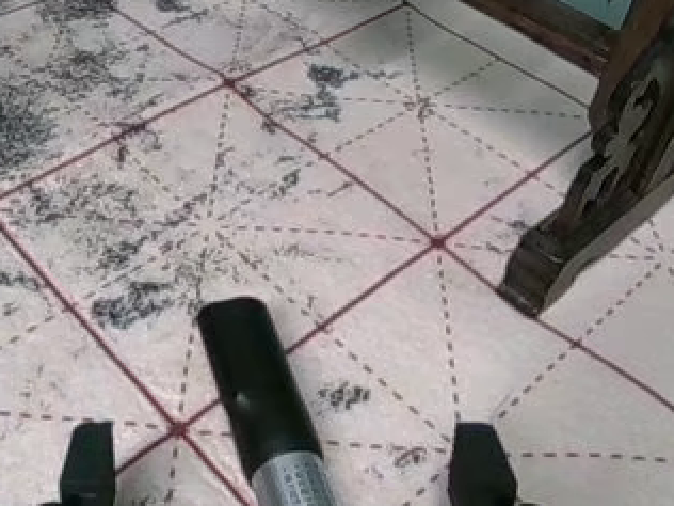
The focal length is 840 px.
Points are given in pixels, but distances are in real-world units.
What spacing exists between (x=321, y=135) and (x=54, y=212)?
0.095m

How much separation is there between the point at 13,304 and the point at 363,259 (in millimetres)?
102

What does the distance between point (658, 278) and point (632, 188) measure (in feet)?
0.095

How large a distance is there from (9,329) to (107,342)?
27 mm

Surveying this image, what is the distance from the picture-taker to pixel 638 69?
20.8 centimetres

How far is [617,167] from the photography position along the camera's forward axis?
0.233 meters

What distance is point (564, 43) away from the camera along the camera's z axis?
0.250 m

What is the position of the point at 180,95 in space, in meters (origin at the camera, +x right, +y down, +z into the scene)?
(-0.057, -0.057, 0.298)

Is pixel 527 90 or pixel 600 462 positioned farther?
pixel 527 90

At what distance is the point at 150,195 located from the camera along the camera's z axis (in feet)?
0.859

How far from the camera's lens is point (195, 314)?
233 mm

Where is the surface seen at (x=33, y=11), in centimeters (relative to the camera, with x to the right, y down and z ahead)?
(-12.4, -9.9, 32.7)

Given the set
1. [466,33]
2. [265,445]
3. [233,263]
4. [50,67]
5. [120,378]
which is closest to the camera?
[265,445]

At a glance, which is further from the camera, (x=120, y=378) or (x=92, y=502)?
(x=120, y=378)

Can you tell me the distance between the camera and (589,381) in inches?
9.15

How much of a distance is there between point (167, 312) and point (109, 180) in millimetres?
58

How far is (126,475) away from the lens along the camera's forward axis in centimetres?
19.8

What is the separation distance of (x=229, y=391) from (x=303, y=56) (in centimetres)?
16.5

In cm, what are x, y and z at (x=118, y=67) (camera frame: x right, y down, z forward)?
(-8.2, -7.0, 30.6)

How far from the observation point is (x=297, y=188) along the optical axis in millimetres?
271

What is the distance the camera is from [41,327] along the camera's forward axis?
0.729ft

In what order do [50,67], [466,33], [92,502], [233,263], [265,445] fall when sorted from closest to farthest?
[92,502] < [265,445] < [233,263] < [50,67] < [466,33]

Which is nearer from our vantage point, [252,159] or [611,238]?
[611,238]
